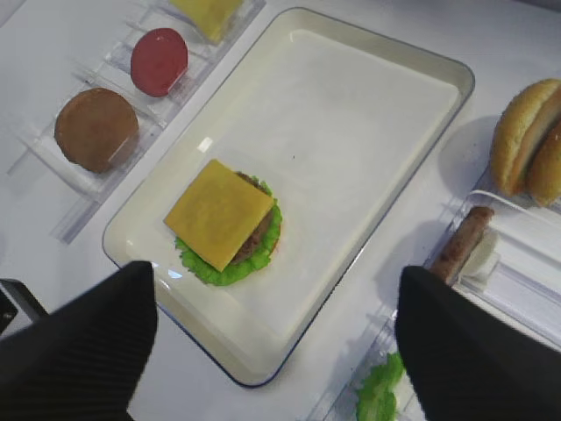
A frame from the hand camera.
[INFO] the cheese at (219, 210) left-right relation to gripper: left
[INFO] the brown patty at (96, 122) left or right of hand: left
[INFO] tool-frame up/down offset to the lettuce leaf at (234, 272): down 6 in
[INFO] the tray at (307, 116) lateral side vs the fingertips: right
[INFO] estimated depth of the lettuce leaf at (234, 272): 16 in
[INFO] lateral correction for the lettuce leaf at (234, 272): left
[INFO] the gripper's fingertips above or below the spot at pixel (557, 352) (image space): above
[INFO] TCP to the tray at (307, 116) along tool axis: 15 in
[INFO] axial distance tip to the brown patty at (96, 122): 15 in
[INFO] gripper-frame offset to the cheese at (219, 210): left 2 in / down 4 in / forward 11 in
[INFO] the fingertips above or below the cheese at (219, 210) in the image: below
